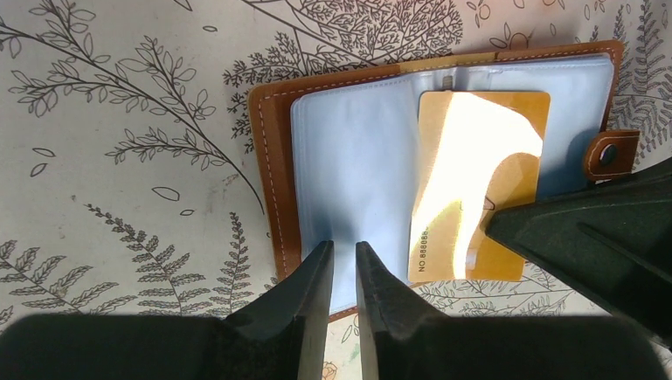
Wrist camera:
Which of the point at column 552, row 308 and the point at column 380, row 236 is at the greater distance from the camera?
(A) the point at column 380, row 236 (B) the point at column 552, row 308
Answer:
(B)
Quick one: depth of the point at column 518, row 260?
(A) 323 mm (B) 94 mm (C) 174 mm
Answer:
(C)
Compare the point at column 506, row 206 with the point at column 79, row 17: which one is closer to the camera?
(A) the point at column 79, row 17 (B) the point at column 506, row 206
Answer:
(A)
